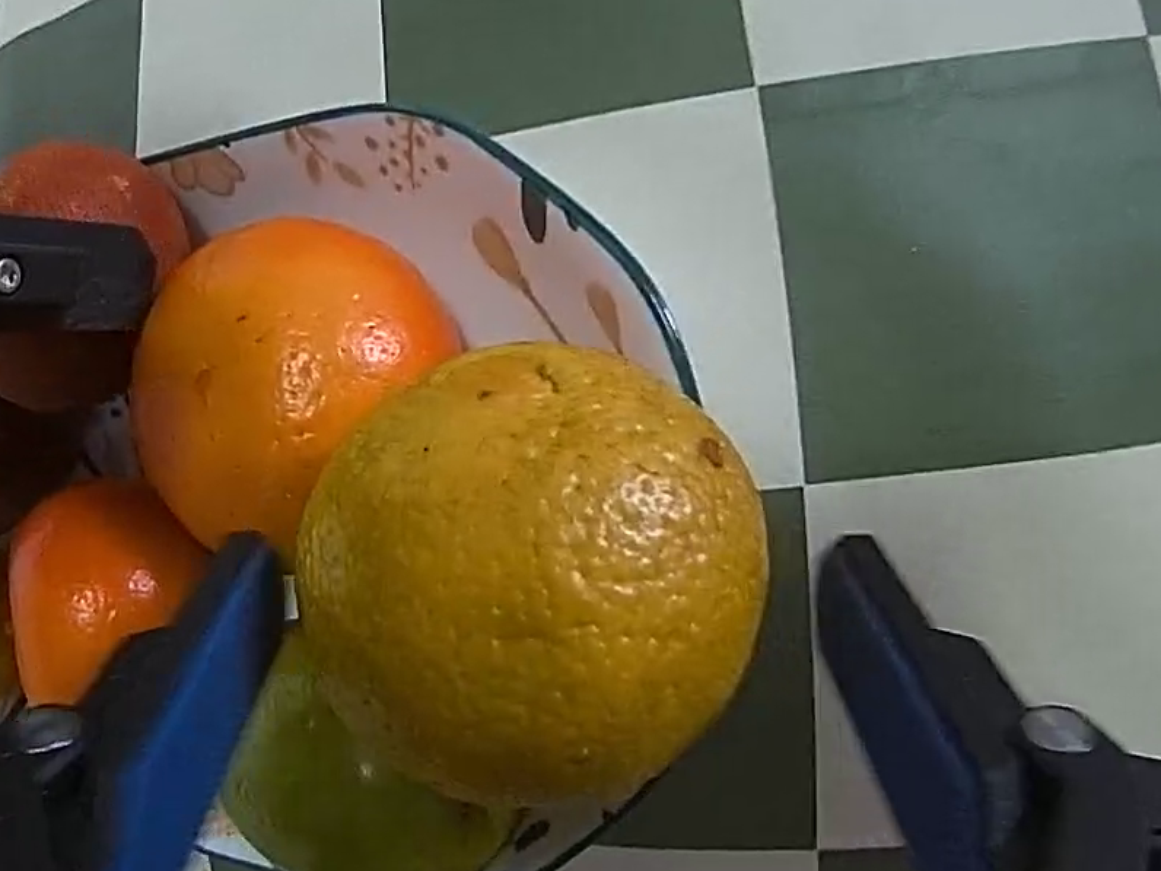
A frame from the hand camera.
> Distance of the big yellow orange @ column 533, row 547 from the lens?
0.089 m
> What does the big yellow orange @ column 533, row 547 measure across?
0.055 m
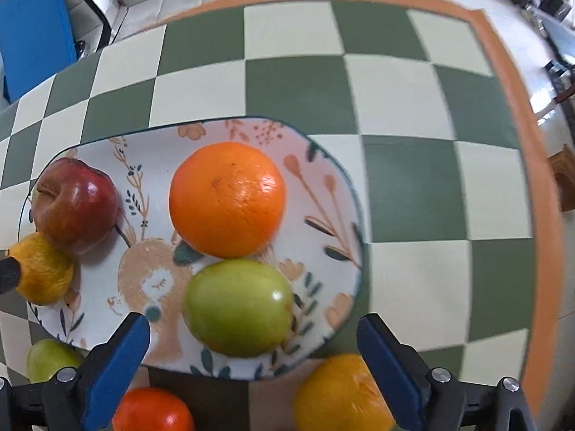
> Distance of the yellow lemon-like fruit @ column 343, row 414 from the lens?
0.112 m
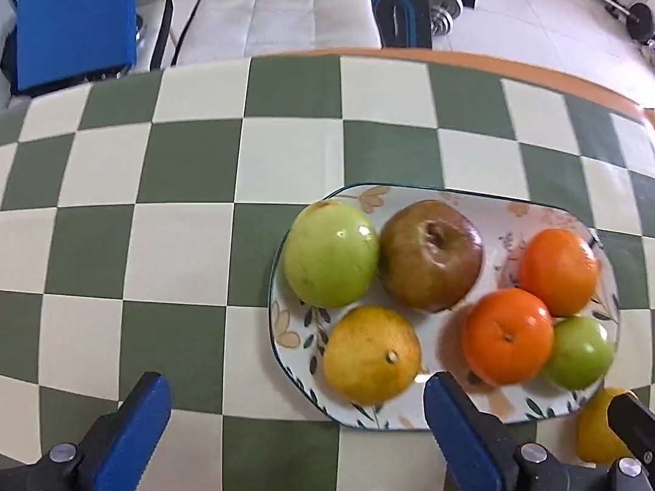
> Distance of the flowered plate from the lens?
0.233 m
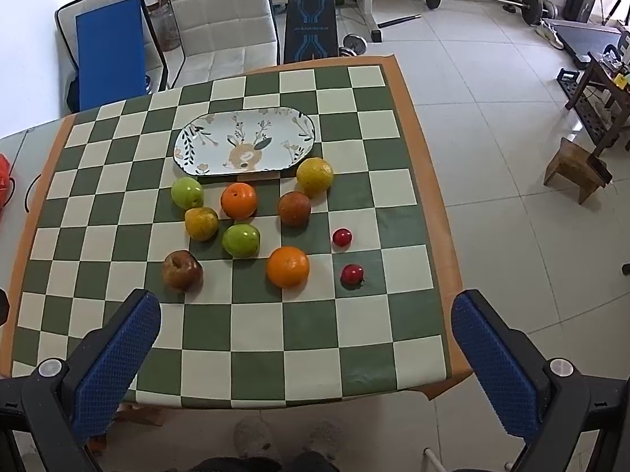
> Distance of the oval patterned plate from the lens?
0.670 m
